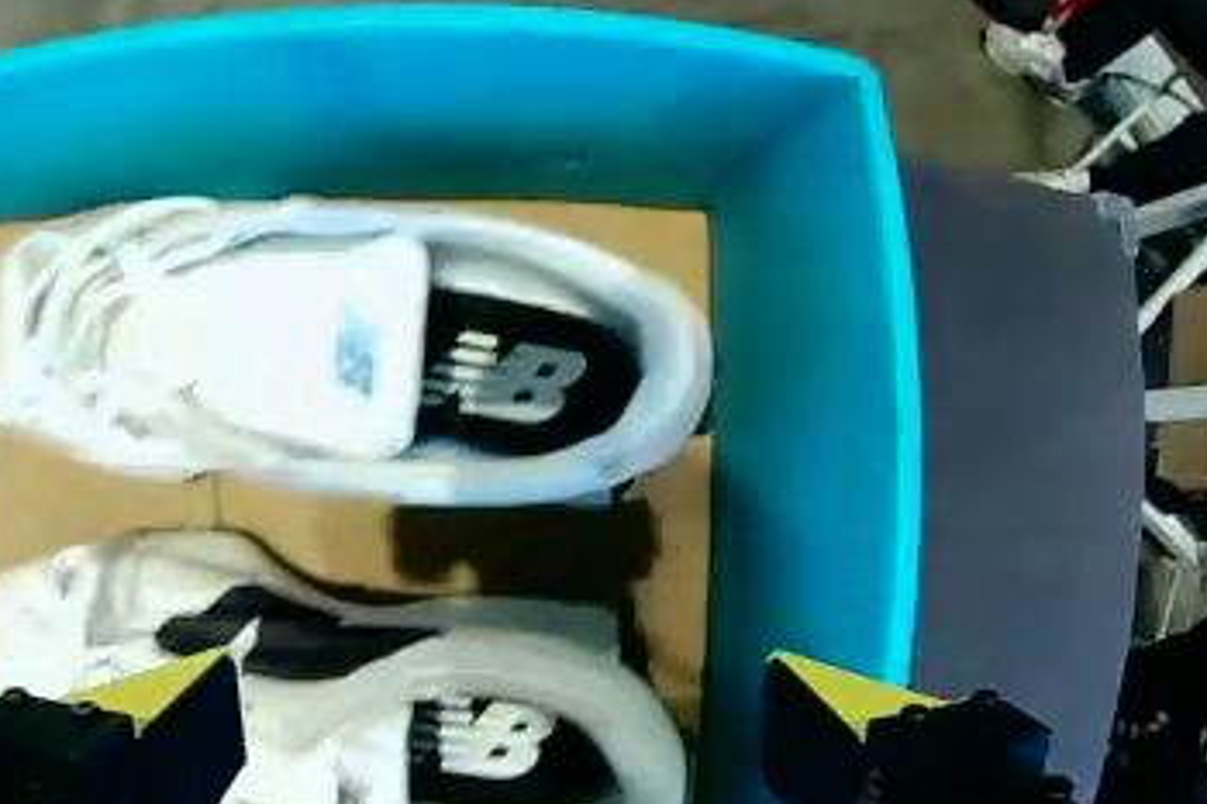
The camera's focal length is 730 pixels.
### Measured from the camera's view, what's the offset of the sneaker located at (x=360, y=388) from the tongue located at (x=291, y=336) in left/right, up/down and forward/back? Measure in cm. Positive means right and down and forward.
[1.9, 1.3, -0.1]

### Hey, can you tell me if the tongue is narrower than 7 centimetres? Return a boolean.
true

### The shoe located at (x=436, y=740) won't move. To reach it, does the tongue go up or down in the image?
down

